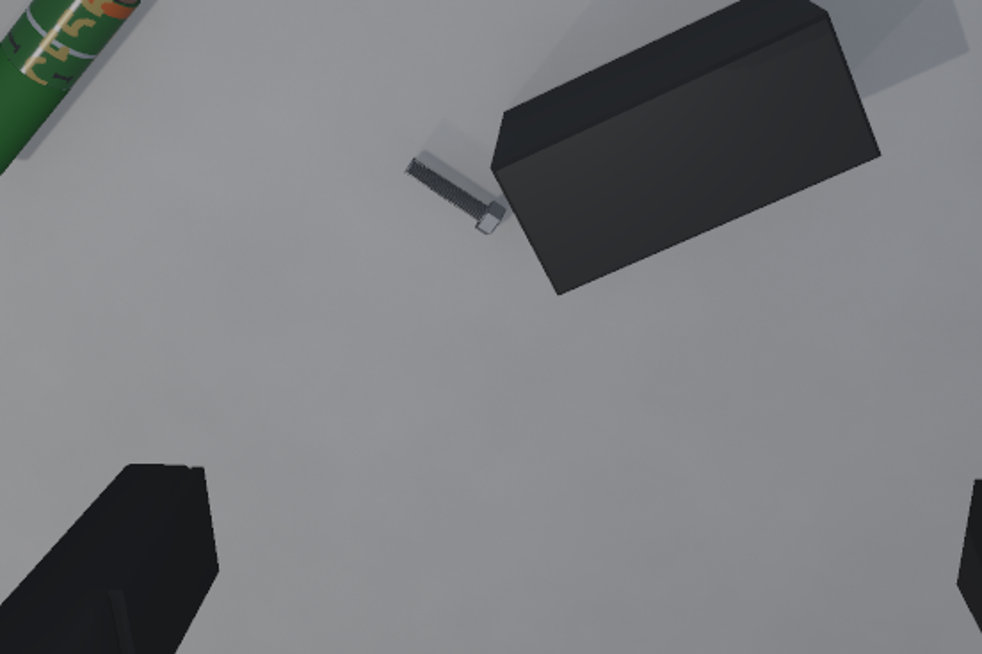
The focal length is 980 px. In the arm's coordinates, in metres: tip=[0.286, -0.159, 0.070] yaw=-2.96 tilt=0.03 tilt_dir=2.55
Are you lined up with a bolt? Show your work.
Bolt: pixel (459, 198)
Going straight down, the gripper lands at: (576, 186)
Error right in the image ≈ -0.035 m
Error up in the image ≈ -0.021 m
Image right, in the arm's axes = (cos(yaw), sin(yaw)) = (cos(-2.96), sin(-2.96)) = (-0.984, -0.181)
Image up, in the arm's axes = (-sin(yaw), cos(yaw)) = (0.181, -0.984)
Move = error right × image right + error up × image up = -0.035 × (-0.984, -0.181) + (-0.021) × (0.181, -0.984) = (0.031, 0.027) m
New position = tip + move = (0.286, -0.159) + (0.031, 0.027) = (0.317, -0.132) m
Length of the move = √(0.031² + 0.027²) = 0.041 m
Lined up (within 0.02 m)? 0.041 ≥ 0.02, so no
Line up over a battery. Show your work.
Battery: pixel (54, 48)
Going straight down, the gripper lands at: (576, 186)
Error right in the image ≈ -0.142 m
Error up in the image ≈ 0.026 m
Image right, in the arm's axes = (cos(yaw), sin(yaw)) = (cos(-2.96), sin(-2.96)) = (-0.984, -0.181)
Image up, in the arm's axes = (-sin(yaw), cos(yaw)) = (0.181, -0.984)
Move = error right × image right + error up × image up = -0.142 × (-0.984, -0.181) + 0.026 × (0.181, -0.984) = (0.144, 0.000) m
New position = tip + move = (0.286, -0.159) + (0.144, 0.000) = (0.430, -0.159) m
Length of the move = √(0.144² + 0.000²) = 0.144 m
Lined up before the move (within 0.02 m)? 0.144 ≥ 0.02, so no
